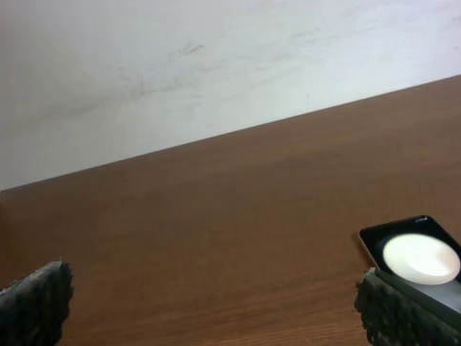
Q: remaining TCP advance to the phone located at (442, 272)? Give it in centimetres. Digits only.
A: 11.9
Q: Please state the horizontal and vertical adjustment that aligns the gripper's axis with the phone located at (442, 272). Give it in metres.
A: right: 0.180, down: 0.110
